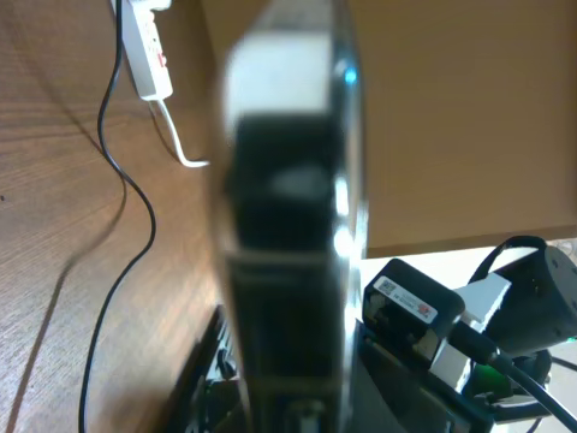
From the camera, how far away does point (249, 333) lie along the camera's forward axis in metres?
0.062

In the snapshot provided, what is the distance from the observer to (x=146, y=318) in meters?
0.440

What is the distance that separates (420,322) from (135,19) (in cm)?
47.2

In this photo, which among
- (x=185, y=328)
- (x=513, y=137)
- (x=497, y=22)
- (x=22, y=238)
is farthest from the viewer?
(x=513, y=137)

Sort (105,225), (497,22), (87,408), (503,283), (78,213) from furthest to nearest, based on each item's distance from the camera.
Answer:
(497,22) > (105,225) > (78,213) > (87,408) > (503,283)

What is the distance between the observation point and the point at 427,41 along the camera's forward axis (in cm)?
76.4

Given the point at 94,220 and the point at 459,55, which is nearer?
the point at 94,220

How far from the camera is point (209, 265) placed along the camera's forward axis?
0.643 meters

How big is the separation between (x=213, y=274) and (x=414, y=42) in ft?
1.953

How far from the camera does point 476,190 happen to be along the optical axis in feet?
2.752

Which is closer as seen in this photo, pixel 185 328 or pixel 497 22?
pixel 185 328

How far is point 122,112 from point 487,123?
2.298 ft

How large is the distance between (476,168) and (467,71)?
206mm

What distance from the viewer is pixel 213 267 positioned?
659 mm

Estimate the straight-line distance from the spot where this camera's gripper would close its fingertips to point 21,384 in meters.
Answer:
0.273

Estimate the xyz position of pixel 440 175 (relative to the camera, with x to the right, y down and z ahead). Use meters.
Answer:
(0.337, -0.092, 0.839)

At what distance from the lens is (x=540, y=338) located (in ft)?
0.725

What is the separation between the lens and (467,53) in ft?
2.492

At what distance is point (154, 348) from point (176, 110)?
1.130 feet

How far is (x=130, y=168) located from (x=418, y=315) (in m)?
0.377

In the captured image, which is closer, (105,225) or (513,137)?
(105,225)

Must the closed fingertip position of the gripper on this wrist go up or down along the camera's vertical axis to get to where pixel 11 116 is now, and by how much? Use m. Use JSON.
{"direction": "up", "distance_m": 0.108}

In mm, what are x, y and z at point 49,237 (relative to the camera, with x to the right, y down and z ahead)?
(-187, 17, 323)

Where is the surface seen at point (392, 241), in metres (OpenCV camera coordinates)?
(0.246, 0.058, 0.905)

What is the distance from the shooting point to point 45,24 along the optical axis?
35.6 cm

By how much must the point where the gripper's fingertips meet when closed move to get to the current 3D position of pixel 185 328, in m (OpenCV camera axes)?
(-0.142, 0.115, 0.435)

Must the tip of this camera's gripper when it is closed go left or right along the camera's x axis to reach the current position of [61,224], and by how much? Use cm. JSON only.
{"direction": "left", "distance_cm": 19.3}
